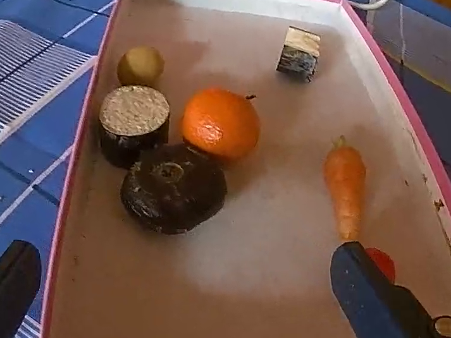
Question: Compare the dark round fruit near <175, 188> with the small carrot near <344, 168>: which one is closer to the camera? Tell me briefly.
Answer: Should be the dark round fruit.

Question: Give me the width of the dark round fruit near <175, 188>, please. Tell me briefly.
Answer: Best guess: 3.9cm.

